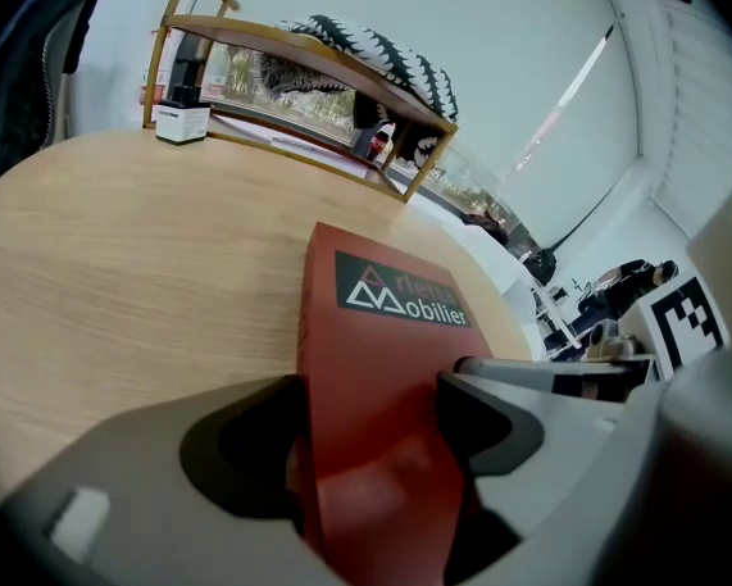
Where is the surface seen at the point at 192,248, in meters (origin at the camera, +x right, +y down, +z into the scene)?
(-0.130, -0.032, 0.115)

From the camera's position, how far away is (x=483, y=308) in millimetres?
292

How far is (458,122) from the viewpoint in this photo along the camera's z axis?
340 millimetres

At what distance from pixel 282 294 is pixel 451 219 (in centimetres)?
114.8

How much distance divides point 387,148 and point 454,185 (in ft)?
1.727

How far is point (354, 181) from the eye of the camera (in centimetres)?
39.1

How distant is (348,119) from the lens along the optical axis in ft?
2.330

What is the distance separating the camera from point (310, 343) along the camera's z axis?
85 millimetres

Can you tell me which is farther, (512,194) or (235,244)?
(512,194)

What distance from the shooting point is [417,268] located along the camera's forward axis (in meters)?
0.139

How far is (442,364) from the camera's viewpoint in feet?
0.352

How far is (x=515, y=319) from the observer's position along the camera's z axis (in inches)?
13.93

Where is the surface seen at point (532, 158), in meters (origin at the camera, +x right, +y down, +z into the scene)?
(1.046, -0.833, 0.812)

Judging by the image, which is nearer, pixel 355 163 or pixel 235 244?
pixel 235 244

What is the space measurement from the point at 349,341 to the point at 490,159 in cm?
126.7

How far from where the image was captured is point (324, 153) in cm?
39.1

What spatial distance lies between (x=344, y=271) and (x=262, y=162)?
0.289 meters

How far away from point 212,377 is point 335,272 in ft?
0.288

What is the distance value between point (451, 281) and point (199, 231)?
21.3cm

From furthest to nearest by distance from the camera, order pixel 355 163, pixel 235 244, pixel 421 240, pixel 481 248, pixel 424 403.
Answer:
pixel 481 248, pixel 355 163, pixel 421 240, pixel 235 244, pixel 424 403

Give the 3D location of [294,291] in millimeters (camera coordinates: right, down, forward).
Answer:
(-54, -1, 140)

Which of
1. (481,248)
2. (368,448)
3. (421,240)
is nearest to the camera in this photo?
(368,448)

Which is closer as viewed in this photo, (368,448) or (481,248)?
(368,448)
